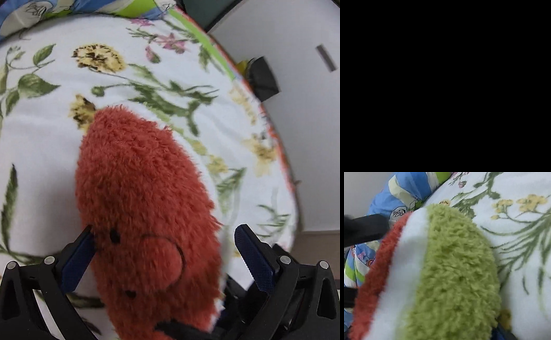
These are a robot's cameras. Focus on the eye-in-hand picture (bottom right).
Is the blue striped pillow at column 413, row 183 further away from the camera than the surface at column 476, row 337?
Yes
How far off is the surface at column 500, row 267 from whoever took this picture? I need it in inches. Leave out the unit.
5.3
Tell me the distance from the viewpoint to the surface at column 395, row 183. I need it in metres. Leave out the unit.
0.414
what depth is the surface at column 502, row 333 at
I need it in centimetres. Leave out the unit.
8.2
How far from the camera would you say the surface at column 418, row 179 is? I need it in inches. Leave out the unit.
16.3
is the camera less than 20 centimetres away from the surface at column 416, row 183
No
